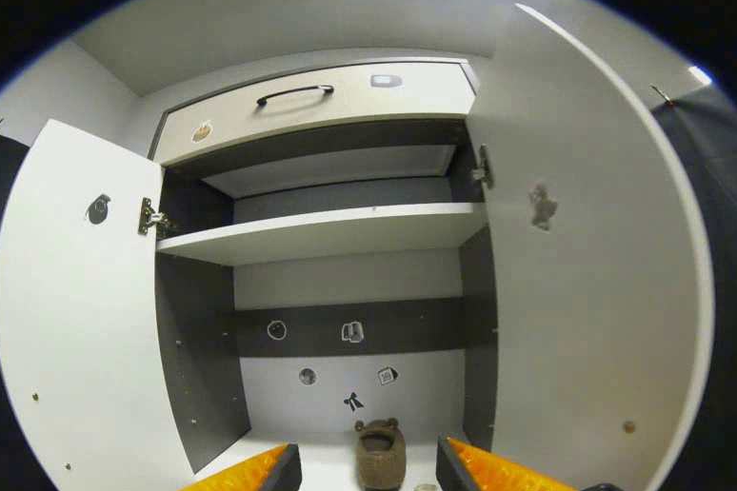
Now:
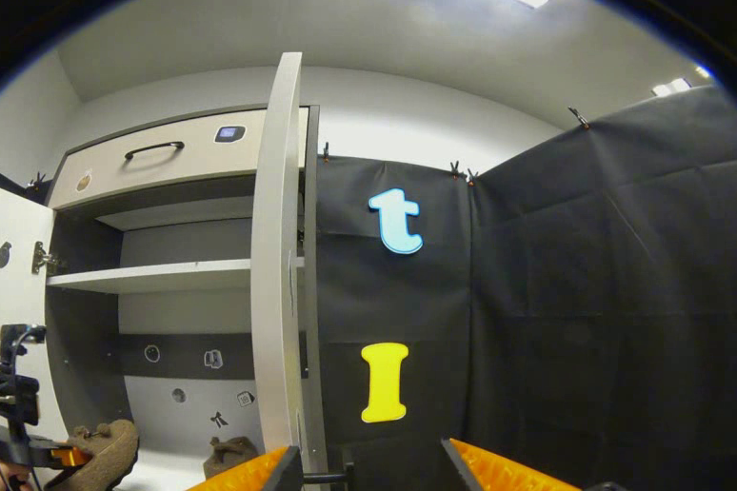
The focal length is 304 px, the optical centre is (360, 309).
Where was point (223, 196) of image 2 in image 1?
[381, 145]
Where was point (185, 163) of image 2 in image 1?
[341, 105]
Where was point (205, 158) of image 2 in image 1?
[365, 101]
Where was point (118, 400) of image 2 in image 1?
[233, 386]
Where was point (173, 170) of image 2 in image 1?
[328, 112]
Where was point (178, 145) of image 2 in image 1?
[327, 88]
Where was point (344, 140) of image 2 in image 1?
hidden
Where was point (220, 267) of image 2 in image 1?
[411, 214]
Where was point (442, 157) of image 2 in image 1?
hidden
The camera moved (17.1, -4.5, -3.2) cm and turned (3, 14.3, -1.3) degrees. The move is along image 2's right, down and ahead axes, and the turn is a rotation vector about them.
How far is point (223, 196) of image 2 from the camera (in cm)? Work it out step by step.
Match in image 1: (381, 145)
Lens distortion: too large to triangulate
Depth ~ 47.3 cm
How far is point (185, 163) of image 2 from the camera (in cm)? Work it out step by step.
Match in image 1: (341, 105)
Lens distortion: too large to triangulate
Depth ~ 36.3 cm
